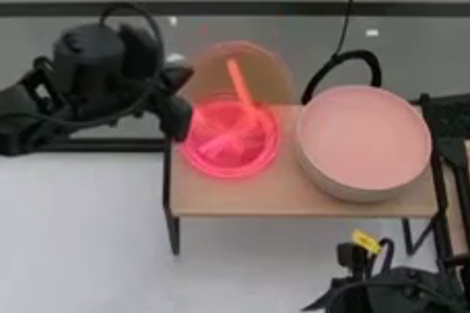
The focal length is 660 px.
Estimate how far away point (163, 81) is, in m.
0.84
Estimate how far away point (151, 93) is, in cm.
84.7
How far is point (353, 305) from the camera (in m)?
0.77
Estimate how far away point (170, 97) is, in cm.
80.7
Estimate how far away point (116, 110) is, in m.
0.81
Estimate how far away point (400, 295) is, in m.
0.71
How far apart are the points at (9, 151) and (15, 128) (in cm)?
3.3
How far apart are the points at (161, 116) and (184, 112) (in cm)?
3.6
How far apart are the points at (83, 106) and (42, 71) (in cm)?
6.1
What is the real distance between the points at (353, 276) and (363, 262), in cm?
2.3
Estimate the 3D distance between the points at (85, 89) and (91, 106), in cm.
4.3
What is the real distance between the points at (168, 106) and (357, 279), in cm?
32.8
